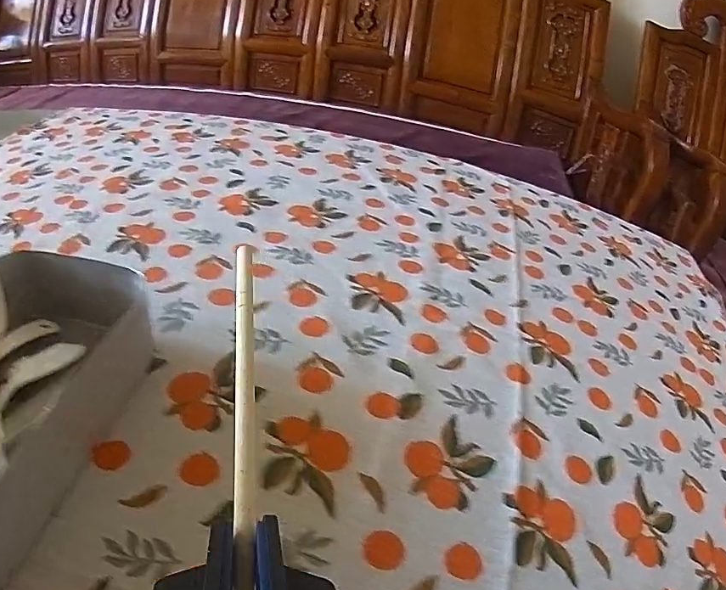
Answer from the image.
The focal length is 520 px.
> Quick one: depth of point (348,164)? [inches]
Its depth is about 24.2 inches.
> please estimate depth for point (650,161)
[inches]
27.4 inches or so.
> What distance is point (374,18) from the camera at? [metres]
Estimated at 1.207 metres.
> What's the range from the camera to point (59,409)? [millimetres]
Looks like 198 millimetres.
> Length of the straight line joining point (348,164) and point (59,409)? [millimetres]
It comes to 479 millimetres.
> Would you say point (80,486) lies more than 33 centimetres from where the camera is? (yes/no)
no
